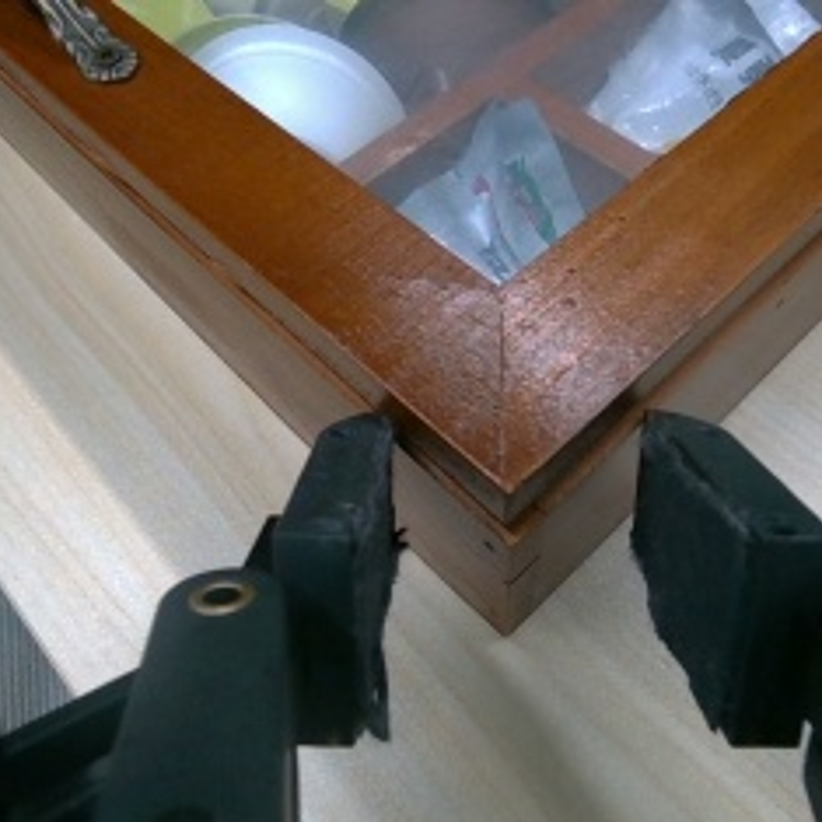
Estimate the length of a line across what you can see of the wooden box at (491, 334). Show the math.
Real size: about 10.2 cm
Opposite edges: (491, 64), (491, 620)
Size in pixels = 620 - 64 = 556 px
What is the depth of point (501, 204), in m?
0.128
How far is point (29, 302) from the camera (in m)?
0.186
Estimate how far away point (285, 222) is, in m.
0.093
